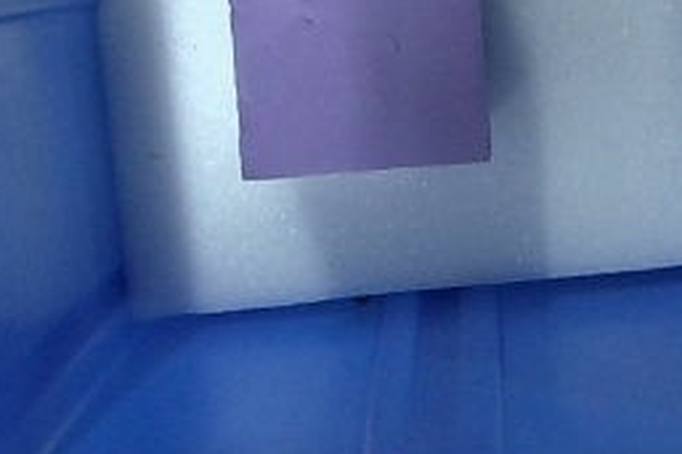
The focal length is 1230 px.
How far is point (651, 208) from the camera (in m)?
0.335
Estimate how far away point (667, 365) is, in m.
0.291
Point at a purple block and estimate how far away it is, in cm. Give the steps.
Position in the image: (359, 46)
Opposite edges: (234, 43), (481, 31)
Size in the image = sqrt((481 - 234)**2 + (43 - 31)**2) = 247 px
Actual size ~ 5.5 cm
Distance = focal length * actual size / size in the image = 1230 * 5.5 / 247 = 27.4 cm
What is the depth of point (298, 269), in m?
0.340
